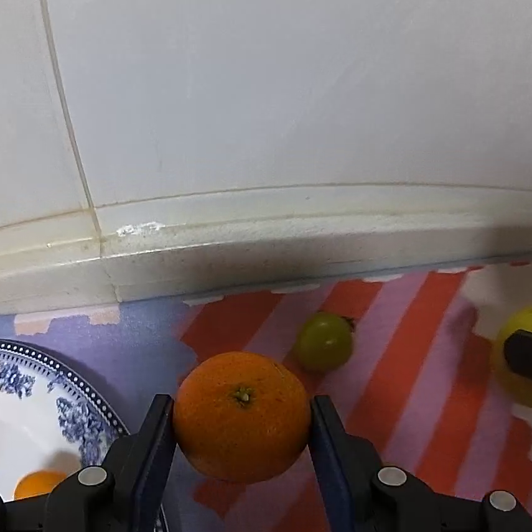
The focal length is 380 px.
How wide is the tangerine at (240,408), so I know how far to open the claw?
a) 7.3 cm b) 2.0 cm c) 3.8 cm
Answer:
c) 3.8 cm
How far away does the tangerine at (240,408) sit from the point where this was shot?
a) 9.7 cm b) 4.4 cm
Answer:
a) 9.7 cm
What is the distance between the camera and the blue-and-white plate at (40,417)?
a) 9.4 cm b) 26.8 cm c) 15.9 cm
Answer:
c) 15.9 cm
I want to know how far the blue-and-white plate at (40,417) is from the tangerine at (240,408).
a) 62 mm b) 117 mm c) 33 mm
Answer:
b) 117 mm
